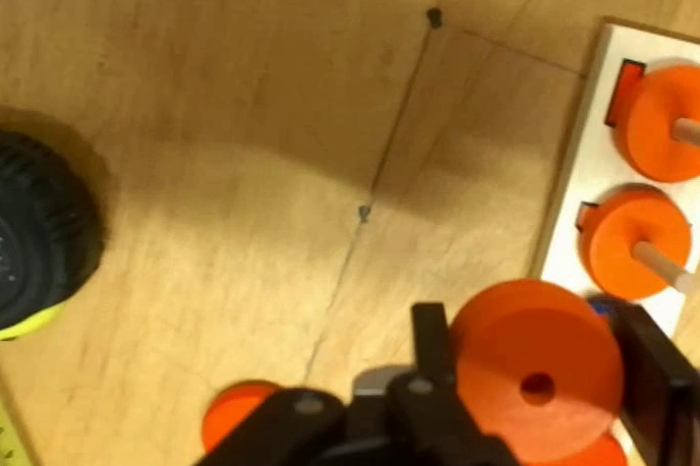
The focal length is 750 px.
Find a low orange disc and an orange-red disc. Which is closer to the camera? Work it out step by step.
Low orange disc: at (539, 362), depth ≈ 15.3 cm
Orange-red disc: at (639, 217), depth ≈ 24.1 cm
Depths: 15.3 < 24.1
Answer: low orange disc
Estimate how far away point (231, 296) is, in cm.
26.1
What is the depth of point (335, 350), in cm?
27.2
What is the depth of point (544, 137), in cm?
25.3
